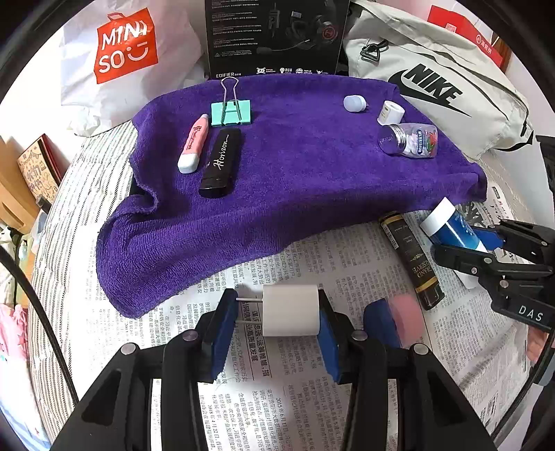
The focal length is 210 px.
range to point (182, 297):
122 millimetres
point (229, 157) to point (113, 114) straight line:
222 millimetres
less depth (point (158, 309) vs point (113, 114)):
Point (158, 309)
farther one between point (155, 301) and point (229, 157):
Point (229, 157)
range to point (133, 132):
207 millimetres
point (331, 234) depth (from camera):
146 millimetres
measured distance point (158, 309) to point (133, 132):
235 millimetres
